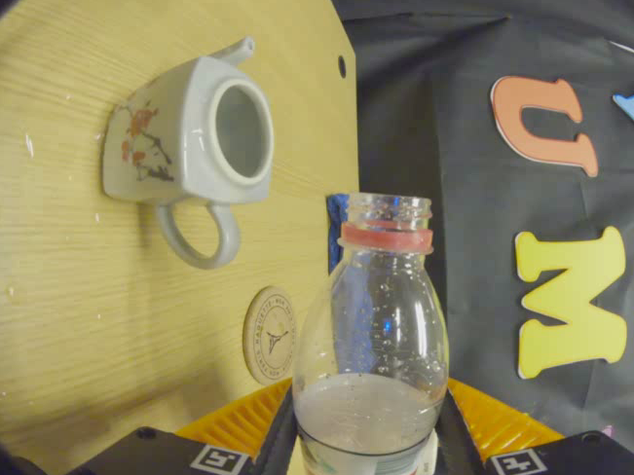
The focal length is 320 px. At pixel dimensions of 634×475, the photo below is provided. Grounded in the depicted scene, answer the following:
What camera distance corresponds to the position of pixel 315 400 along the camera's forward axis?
0.334 ft

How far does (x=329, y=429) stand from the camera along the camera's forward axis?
0.321ft

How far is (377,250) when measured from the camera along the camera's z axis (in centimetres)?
10.7

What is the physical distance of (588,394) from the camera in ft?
1.40

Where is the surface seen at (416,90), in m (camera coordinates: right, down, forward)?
(0.253, -0.462, 0.739)

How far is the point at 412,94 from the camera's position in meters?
0.74

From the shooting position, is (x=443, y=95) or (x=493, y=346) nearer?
(x=493, y=346)

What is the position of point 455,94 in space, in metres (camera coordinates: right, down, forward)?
(0.354, -0.444, 0.705)

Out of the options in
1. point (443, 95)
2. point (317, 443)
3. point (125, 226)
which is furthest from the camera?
point (443, 95)

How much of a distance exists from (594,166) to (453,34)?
669 mm

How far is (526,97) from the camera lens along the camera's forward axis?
652 millimetres

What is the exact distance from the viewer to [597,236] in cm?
52.8

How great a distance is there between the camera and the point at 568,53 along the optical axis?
64.5cm

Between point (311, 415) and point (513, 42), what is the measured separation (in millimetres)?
1208

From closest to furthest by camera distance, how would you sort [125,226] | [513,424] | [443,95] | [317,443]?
1. [513,424]
2. [317,443]
3. [125,226]
4. [443,95]

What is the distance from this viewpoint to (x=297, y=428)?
0.11 m

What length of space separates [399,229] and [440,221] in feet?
1.96

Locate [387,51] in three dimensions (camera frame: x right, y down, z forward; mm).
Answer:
(187, -663, 799)

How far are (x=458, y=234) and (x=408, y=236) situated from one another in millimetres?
594

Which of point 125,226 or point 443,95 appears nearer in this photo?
point 125,226

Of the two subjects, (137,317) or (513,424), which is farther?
(137,317)

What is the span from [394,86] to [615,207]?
0.71m

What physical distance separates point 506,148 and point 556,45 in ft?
2.16
